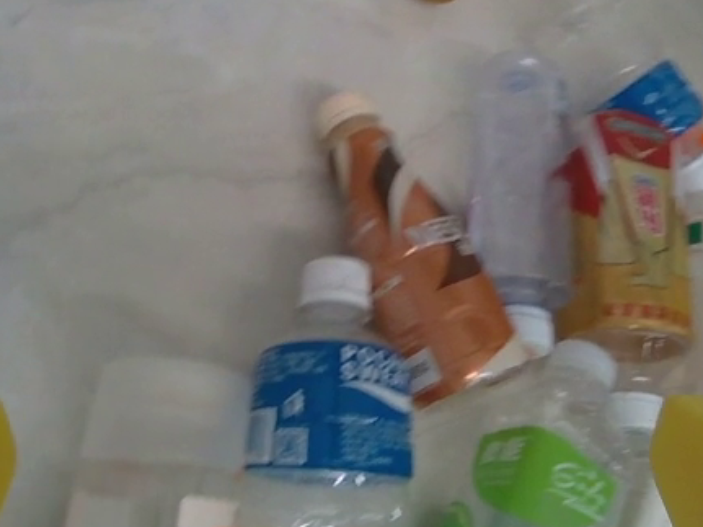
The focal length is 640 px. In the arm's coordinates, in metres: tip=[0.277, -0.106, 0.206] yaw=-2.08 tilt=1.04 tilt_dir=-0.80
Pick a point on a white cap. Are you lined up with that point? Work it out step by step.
White cap: at (163, 410)
Spot straight below the gripper: (126, 500)
Offset right in the image ~ 0.010 m
Offset up in the image ~ 0.031 m
Image right, in the arm's axes = (cos(yaw), sin(yaw)) = (cos(-2.08), sin(-2.08)) = (-0.487, -0.873)
Image up, in the arm's axes = (-sin(yaw), cos(yaw)) = (0.873, -0.487)
Move = offset right * image right + offset up * image up = 0.010 * (-0.487, -0.873) + 0.031 * (0.873, -0.487) = (0.022, -0.024) m
New position = tip + move = (0.277, -0.106) + (0.022, -0.024) = (0.299, -0.130) m
Distance to move = sqrt(0.022**2 + (-0.024)**2) = 0.033 m
Lined up (within 0.02 m)? 0.033 >= 0.02, so no
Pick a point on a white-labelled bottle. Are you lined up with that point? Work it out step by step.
White-labelled bottle: at (160, 462)
Spot straight below the gripper: (126, 500)
Offset right in the image ~ 0.010 m
Offset up in the image ~ 0.013 m
Image right, in the arm's axes = (cos(yaw), sin(yaw)) = (cos(-2.08), sin(-2.08)) = (-0.487, -0.873)
Image up, in the arm's axes = (-sin(yaw), cos(yaw)) = (0.873, -0.487)
Move = offset right * image right + offset up * image up = 0.010 * (-0.487, -0.873) + 0.013 * (0.873, -0.487) = (0.006, -0.015) m
New position = tip + move = (0.277, -0.106) + (0.006, -0.015) = (0.283, -0.121) m
Distance to move = sqrt(0.006**2 + (-0.015)**2) = 0.016 m
Lined up (within 0.02 m)? 0.016 < 0.02, so yes
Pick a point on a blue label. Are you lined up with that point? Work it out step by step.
Blue label: at (330, 398)
Spot straight below the gripper: (126, 500)
Offset right in the image ~ 0.063 m
Offset up in the image ~ 0.034 m
Image right, in the arm's axes = (cos(yaw), sin(yaw)) = (cos(-2.08), sin(-2.08)) = (-0.487, -0.873)
Image up, in the arm's axes = (-sin(yaw), cos(yaw)) = (0.873, -0.487)
Move = offset right * image right + offset up * image up = 0.063 * (-0.487, -0.873) + 0.034 * (0.873, -0.487) = (-0.001, -0.072) m
New position = tip + move = (0.277, -0.106) + (-0.001, -0.072) = (0.276, -0.178) m
Distance to move = sqrt((-0.001)**2 + (-0.072)**2) = 0.072 m
Lined up (within 0.02 m)? 0.072 >= 0.02, so no
